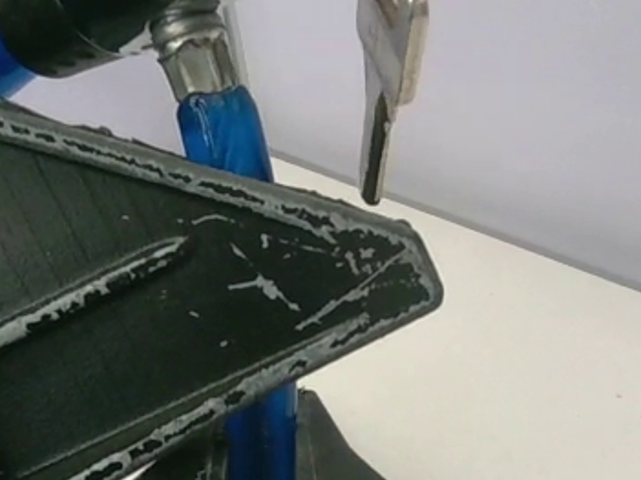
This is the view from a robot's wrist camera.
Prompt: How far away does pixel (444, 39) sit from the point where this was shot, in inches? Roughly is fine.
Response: 27in

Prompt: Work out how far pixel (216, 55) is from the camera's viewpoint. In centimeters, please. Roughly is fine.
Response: 10cm

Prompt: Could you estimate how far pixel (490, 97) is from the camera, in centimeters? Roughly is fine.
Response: 68cm

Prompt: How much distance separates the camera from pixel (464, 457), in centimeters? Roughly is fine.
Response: 47cm

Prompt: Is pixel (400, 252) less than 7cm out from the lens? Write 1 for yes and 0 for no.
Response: 0

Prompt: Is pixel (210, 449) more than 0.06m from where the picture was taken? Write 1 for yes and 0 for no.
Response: 1

